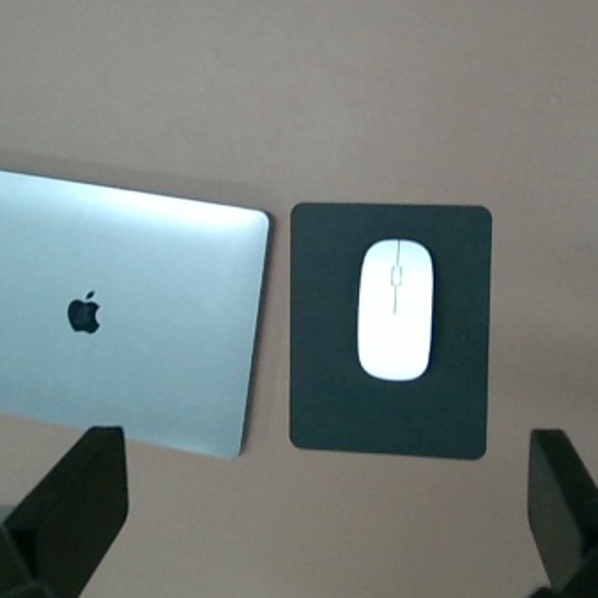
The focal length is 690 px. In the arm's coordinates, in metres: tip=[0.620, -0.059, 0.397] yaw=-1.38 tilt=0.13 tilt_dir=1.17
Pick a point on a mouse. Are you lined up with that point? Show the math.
Mouse: at (397, 273)
Spot straight below the gripper: (412, 276)
Gap right in the picture ≈ -0.013 m
Gap up in the picture ≈ 0.002 m
Picture right, in the arm's axes = (cos(yaw), sin(yaw)) = (cos(-1.38), sin(-1.38)) = (0.190, -0.982)
Picture up, in the arm's axes = (-sin(yaw), cos(yaw)) = (0.982, 0.190)
Move = gap right × picture right + gap up × picture up = -0.013 × (0.190, -0.982) + 0.002 × (0.982, 0.190) = (-0.001, 0.013) m
Target = tip + move = (0.620, -0.059) + (-0.001, 0.013) = (0.619, -0.046) m
Distance to move = √((-0.001)² + 0.013²) = 0.013 m
Lined up (within 0.02 m)? 0.013 < 0.02, so yes
